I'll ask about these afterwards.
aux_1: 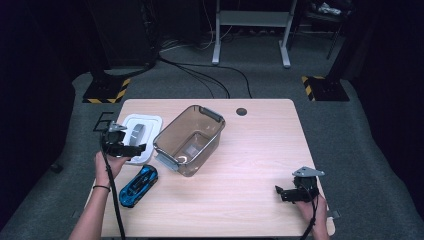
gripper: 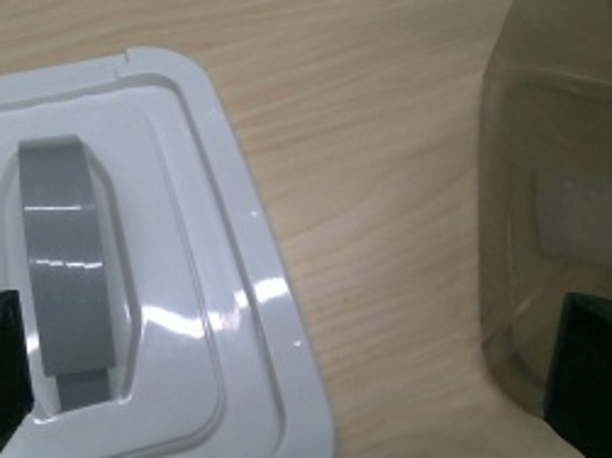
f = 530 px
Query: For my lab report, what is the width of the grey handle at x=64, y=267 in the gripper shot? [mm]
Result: 25 millimetres, roughly.
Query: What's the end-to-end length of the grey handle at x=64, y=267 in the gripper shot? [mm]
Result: close to 97 millimetres
